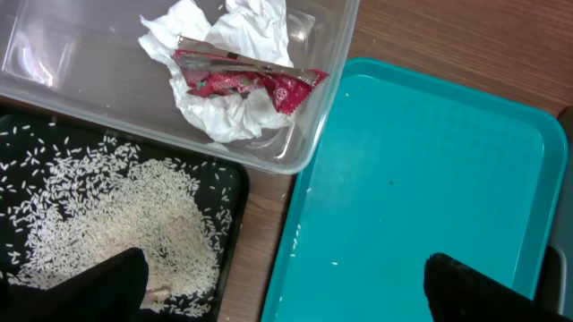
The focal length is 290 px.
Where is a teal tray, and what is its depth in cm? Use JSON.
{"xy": [428, 180], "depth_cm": 33.5}
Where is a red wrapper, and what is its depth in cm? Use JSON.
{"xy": [219, 76], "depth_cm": 25.9}
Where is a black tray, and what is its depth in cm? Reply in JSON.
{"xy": [84, 132], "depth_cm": 29.4}
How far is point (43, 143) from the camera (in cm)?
29.0
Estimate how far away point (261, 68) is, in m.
0.215
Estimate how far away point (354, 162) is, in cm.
32.6
